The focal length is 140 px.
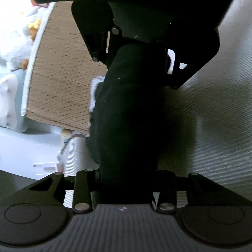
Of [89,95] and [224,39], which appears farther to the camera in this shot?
[89,95]

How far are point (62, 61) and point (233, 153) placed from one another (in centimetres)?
53.4

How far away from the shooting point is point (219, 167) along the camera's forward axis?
12.8cm

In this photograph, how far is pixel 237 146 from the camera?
4.45 inches

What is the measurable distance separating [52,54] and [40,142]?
1.277 ft

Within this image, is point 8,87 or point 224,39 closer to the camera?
point 224,39

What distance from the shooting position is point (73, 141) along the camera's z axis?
0.458 meters

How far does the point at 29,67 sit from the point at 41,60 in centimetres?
5.7

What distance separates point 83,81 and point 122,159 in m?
0.447

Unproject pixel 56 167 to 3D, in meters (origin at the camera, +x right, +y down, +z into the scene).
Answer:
(-0.306, 0.180, 0.559)

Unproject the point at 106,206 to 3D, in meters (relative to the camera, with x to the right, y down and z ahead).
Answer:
(-0.009, 0.038, 0.060)

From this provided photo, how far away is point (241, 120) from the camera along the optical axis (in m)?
0.112

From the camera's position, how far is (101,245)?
3.6 cm

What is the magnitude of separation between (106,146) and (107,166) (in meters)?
0.014

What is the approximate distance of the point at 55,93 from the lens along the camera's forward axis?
474 mm

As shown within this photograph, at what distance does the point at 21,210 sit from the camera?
0.145 feet

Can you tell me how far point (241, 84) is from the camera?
0.116m

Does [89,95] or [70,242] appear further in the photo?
[89,95]

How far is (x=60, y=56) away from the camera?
431 mm

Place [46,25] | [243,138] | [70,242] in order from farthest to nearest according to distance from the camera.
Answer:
1. [46,25]
2. [243,138]
3. [70,242]

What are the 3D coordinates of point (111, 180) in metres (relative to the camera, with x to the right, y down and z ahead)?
(-0.010, 0.039, 0.096)

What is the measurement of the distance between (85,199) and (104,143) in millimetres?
43

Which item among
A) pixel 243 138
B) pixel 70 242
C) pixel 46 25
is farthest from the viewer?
pixel 46 25
